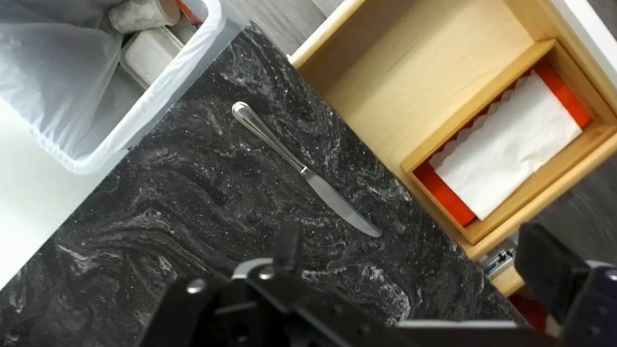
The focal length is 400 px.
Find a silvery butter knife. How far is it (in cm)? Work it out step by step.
Pixel: (332, 195)
Endpoints: (233, 104), (373, 237)
Size in pixels = √((373 - 233)² + (237 - 104)²) = 193 px
Physical size ≈ 22.9 cm
Depth = focal length · physical size / size in pixels = 400 · 22.9 / 193 = 47.5 cm
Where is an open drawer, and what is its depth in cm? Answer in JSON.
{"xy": [422, 75], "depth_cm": 59.0}
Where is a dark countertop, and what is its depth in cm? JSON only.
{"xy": [149, 222], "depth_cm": 49.9}
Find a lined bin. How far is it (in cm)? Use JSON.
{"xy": [171, 87], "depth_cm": 62.7}
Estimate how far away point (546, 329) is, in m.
0.68
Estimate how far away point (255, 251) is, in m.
0.51
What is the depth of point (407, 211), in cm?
48.5
